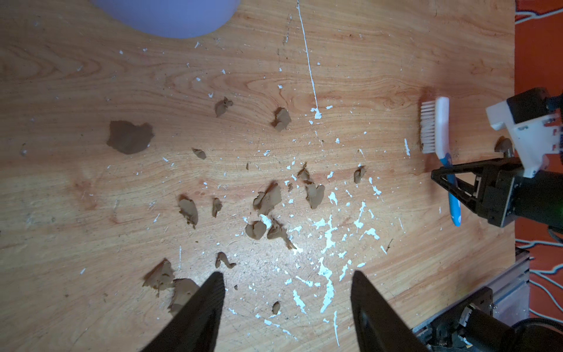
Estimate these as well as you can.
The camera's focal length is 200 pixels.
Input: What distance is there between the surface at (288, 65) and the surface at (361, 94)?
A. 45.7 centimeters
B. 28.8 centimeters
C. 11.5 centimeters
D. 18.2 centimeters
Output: C.
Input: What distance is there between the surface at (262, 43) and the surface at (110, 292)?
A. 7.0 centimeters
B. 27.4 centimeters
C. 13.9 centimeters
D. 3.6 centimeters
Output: B.
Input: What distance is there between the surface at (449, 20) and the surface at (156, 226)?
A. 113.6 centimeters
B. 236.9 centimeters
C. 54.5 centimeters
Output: C.
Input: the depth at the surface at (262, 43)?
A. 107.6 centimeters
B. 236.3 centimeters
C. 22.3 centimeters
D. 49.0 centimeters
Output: C.
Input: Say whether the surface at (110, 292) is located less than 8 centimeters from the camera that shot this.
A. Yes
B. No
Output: B.
